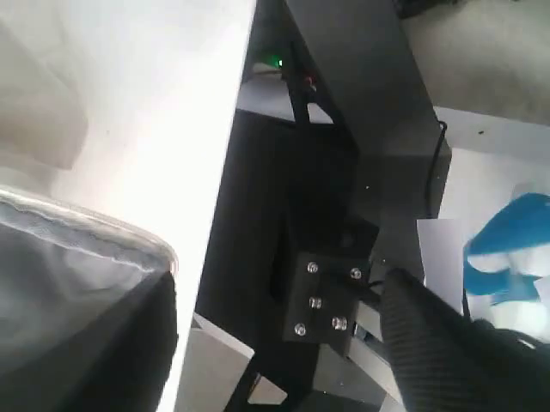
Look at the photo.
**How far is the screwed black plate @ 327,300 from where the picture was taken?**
12.9 in

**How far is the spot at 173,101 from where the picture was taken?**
11.7 in

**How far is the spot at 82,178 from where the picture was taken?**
11.1 in

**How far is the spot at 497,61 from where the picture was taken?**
55.7 in

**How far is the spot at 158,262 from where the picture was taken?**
7.8 in

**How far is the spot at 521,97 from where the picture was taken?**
57.0 in

